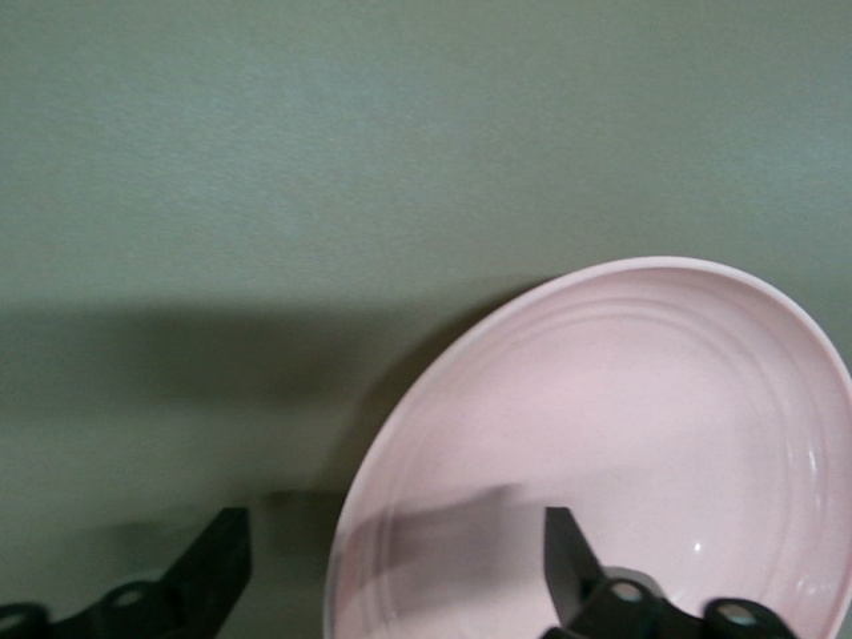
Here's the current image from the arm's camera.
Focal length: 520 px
what move, relative to the hand itself, reaches the pink plate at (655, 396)
(in centimetres)
It needs 9.1 cm to the right, 3.5 cm up and 2.3 cm forward.
